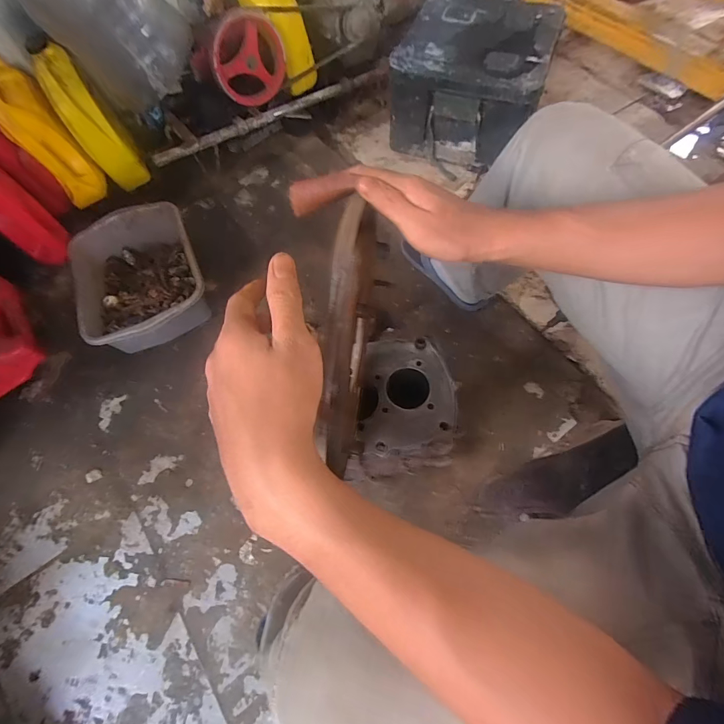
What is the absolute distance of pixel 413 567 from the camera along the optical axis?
0.183m

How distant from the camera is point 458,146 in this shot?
1096 millimetres

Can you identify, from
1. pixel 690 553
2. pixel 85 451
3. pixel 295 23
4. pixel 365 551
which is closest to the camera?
pixel 365 551

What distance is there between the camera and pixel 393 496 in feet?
2.393

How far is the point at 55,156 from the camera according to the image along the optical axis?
0.929m

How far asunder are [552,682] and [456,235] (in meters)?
0.279

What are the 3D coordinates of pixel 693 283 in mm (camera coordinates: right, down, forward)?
(261, -62, 305)

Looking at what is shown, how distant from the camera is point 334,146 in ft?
3.849

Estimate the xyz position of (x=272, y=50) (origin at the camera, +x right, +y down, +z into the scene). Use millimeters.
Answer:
(-225, -784, 976)

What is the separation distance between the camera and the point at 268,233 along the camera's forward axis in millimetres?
1033

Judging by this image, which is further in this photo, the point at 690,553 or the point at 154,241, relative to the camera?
the point at 154,241

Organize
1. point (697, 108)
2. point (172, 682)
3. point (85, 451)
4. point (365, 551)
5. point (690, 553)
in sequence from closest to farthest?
point (365, 551) → point (690, 553) → point (172, 682) → point (85, 451) → point (697, 108)

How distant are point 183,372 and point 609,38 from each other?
1.513 m

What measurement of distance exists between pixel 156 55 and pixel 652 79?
1.413m

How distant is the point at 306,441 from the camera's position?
0.197 metres

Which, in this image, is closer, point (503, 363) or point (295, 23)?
point (503, 363)

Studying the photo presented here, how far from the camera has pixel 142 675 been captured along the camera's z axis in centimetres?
63.3

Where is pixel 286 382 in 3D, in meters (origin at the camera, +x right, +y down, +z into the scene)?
(-0.040, 0.011, 0.205)

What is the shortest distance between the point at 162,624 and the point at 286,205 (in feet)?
3.224

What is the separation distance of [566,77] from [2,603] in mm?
1955

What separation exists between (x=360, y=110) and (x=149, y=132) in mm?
642

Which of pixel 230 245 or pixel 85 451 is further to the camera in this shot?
pixel 230 245

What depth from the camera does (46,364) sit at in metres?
0.870
